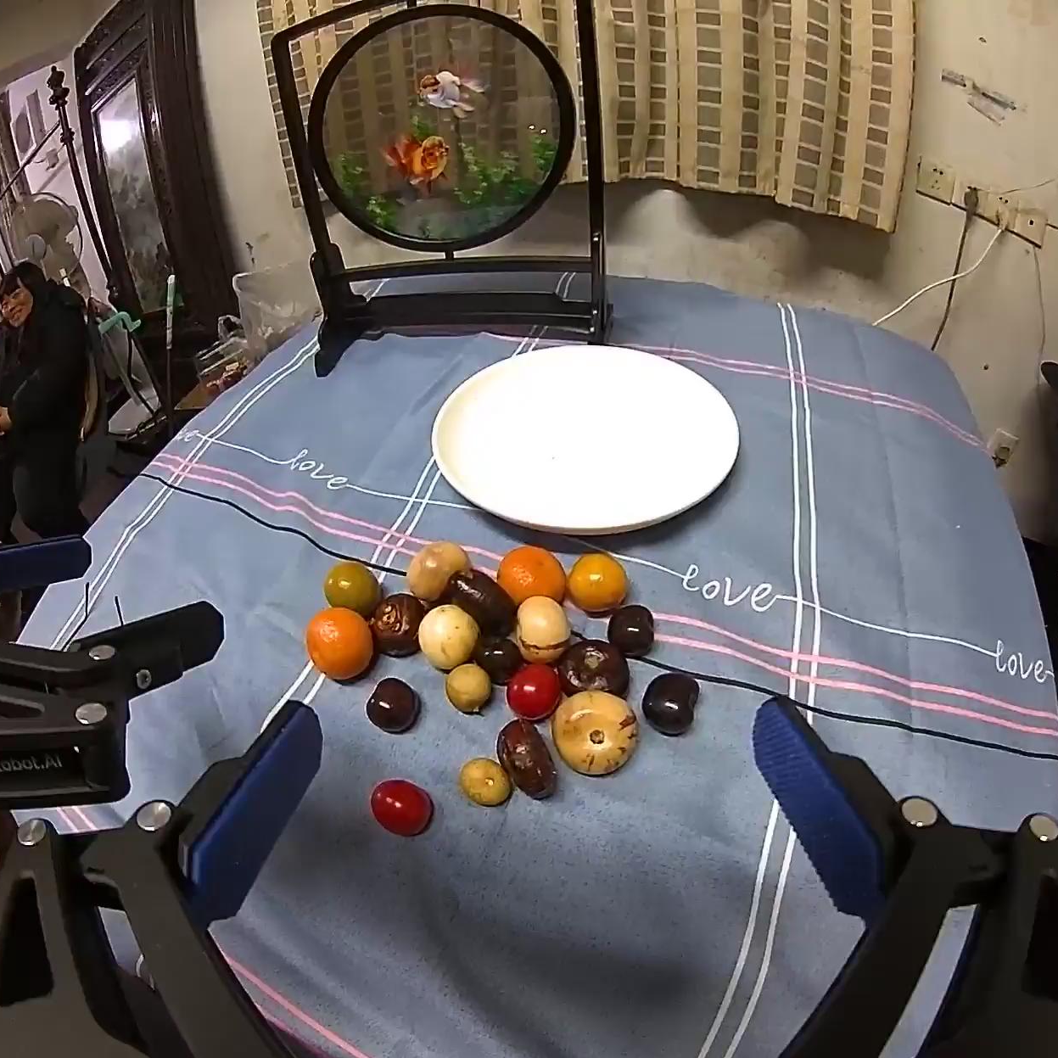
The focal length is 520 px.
Q: If the brown round fruit at x=595, y=729 and the red fruit at x=401, y=806 swapped places, on which side of the red fruit at x=401, y=806 would the brown round fruit at x=595, y=729 then be in the image, right or left?
A: Left
Q: Which side of the red fruit at x=401, y=806 is the midpoint between the brown round fruit at x=595, y=729 and the red fruit at x=401, y=806, left or right?
A: Right
